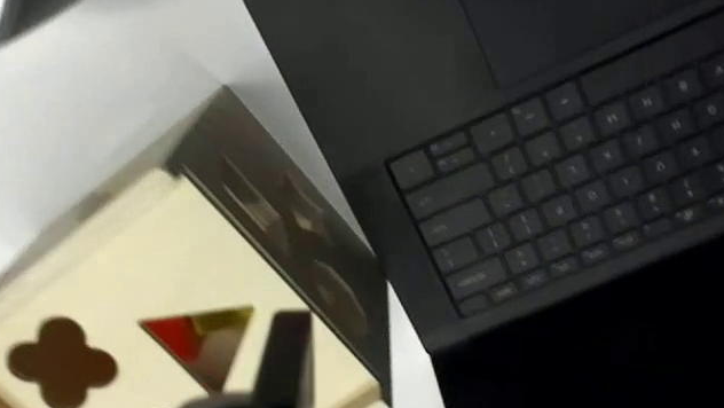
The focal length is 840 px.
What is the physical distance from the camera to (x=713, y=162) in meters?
0.437

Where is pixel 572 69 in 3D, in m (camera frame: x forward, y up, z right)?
(0.422, 0.067, 0.105)

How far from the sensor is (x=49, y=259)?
0.321 m

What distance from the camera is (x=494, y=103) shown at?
16.87 inches

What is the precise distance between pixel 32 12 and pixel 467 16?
200 mm

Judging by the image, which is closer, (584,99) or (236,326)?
(236,326)

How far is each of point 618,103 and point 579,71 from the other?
26 millimetres

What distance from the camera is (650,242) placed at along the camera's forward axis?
1.484ft

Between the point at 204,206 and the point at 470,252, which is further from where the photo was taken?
the point at 470,252

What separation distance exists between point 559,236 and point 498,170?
51mm

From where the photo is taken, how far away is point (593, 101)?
1.399 feet

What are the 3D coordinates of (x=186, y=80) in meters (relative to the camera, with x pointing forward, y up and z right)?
(0.439, 0.063, -0.090)

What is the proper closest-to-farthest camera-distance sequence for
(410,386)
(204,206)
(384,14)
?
(204,206)
(384,14)
(410,386)

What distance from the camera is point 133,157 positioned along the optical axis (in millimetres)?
427

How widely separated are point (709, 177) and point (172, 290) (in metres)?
0.282

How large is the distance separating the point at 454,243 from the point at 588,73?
111mm

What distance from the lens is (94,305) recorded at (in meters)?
0.336

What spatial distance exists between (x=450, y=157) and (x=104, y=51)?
18.5 centimetres

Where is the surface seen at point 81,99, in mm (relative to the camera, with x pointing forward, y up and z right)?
(444, 54, -145)

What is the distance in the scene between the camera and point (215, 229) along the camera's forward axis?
326 mm

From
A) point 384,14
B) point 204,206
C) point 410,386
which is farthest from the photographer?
point 410,386

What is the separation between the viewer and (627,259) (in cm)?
45.6

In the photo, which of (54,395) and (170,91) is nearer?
(54,395)
